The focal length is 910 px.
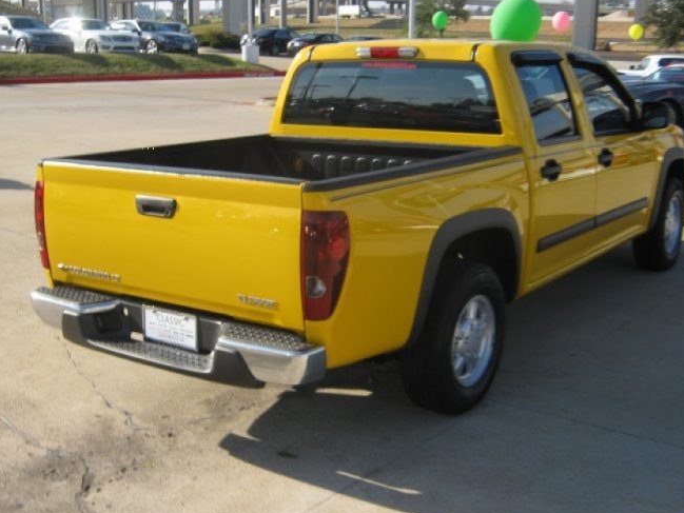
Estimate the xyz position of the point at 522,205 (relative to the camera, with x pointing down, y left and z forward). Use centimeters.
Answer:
(-28, -99, 495)

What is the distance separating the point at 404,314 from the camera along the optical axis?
13.4ft

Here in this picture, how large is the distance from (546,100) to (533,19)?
9.55 metres

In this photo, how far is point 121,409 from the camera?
470 cm

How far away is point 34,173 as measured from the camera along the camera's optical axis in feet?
37.4

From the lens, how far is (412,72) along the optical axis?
553 centimetres

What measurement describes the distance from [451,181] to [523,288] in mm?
1109

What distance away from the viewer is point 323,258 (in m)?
3.67

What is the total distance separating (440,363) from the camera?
4.34 meters

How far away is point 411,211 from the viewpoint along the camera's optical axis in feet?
13.3

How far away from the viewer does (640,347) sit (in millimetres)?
5702

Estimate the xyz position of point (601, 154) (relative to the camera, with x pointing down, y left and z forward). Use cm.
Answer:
(-67, -170, 591)

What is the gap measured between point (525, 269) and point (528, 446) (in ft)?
3.86

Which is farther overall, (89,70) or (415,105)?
(89,70)

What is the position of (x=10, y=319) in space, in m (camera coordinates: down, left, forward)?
(0.42, 2.22, 6.10)

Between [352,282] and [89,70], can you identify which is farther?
[89,70]

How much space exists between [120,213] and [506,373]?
2.41 m

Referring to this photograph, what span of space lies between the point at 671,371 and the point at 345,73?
2.71m

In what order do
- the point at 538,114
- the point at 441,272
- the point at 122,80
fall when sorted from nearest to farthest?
the point at 441,272, the point at 538,114, the point at 122,80

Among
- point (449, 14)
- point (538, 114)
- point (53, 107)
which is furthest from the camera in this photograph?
point (449, 14)

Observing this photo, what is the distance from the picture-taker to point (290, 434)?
446cm

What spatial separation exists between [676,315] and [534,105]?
6.64 feet

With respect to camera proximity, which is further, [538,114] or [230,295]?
[538,114]
